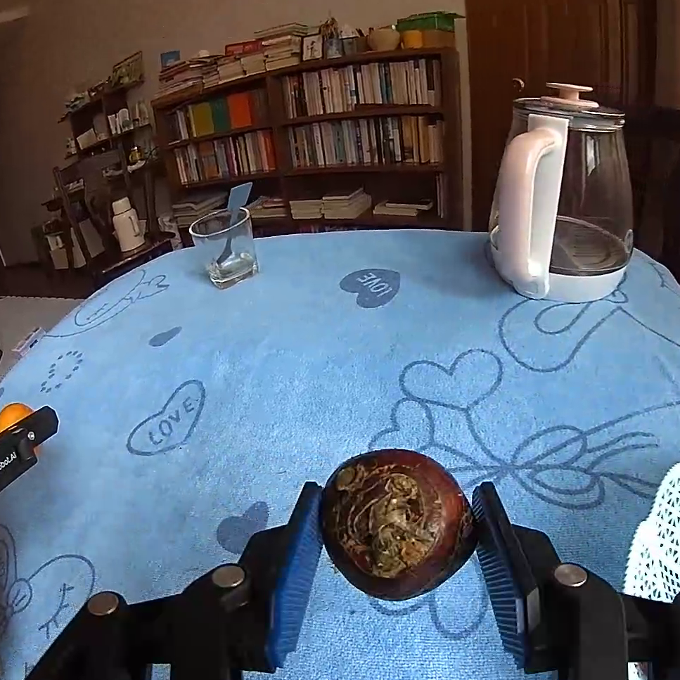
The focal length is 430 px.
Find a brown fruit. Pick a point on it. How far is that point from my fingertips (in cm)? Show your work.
Where the fingertips would meet: pixel (399, 505), depth ≈ 12.9 cm
Brown fruit: pixel (398, 529), depth ≈ 9.5 cm
Ahead = object depth − fingertip depth = 9.5 − 12.9 = -3.4 cm
Right of the fingertips ≈ -0.1 cm
Down from the fingertips ≈ -0.4 cm
Total distance = √(ahead² + right² + down²) = √((-3.4)² + (-0.1)² + (-0.4)²) = 3.4 cm
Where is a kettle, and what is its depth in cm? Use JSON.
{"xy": [562, 216], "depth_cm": 34.4}
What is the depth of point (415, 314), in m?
0.377
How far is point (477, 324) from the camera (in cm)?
35.7
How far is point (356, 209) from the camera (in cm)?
188.3
